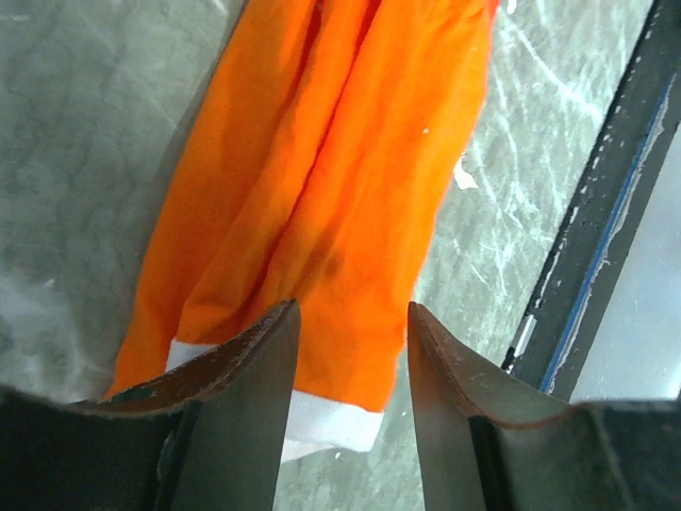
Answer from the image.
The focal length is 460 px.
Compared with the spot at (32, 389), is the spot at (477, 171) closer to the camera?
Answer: no
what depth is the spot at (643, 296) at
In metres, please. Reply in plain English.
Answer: Close to 0.438m.
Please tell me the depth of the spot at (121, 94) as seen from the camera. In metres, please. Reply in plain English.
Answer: 0.130m.
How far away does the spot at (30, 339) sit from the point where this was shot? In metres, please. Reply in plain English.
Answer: Approximately 0.130m.
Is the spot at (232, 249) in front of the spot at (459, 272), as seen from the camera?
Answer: yes
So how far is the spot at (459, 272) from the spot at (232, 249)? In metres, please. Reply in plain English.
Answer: Around 0.143m, point to point.
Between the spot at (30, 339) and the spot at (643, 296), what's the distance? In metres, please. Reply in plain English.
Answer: ~0.496m
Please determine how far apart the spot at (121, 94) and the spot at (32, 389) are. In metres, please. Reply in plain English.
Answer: Straight line: 0.086m.
